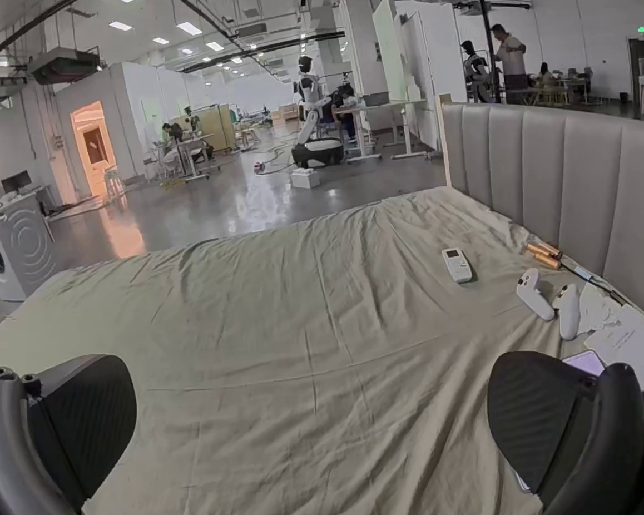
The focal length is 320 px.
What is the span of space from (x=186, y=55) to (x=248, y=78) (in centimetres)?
179.4

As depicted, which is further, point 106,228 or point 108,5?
point 108,5

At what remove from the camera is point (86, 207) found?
17.734 ft

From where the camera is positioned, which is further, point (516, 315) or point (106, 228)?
point (106, 228)

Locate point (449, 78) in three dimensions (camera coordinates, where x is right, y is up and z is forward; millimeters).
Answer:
(1257, 1668, 2538)

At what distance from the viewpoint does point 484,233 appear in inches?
33.26

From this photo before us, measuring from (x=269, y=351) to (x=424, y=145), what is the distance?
420.1 cm

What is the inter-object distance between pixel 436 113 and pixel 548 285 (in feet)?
10.639

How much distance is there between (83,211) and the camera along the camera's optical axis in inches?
205.78

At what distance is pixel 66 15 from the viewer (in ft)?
13.444

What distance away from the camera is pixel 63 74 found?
14.762ft

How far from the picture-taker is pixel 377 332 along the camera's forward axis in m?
0.629

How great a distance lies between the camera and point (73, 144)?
5.768 meters

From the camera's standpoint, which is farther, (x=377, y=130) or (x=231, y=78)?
(x=231, y=78)

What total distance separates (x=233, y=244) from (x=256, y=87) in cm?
708.6

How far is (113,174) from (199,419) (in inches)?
282.29

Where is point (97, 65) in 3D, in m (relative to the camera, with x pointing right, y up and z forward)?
(-5.387, 4.313, 5.227)

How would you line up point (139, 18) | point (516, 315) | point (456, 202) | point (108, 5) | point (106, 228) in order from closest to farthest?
point (516, 315), point (456, 202), point (106, 228), point (108, 5), point (139, 18)

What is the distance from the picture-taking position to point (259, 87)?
6.826m

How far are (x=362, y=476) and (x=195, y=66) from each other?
8.373 metres

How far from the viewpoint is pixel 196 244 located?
3.988 ft

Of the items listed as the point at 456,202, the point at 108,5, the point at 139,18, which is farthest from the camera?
the point at 139,18

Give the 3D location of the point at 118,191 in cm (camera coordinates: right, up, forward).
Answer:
(-445.8, 130.5, 585.5)
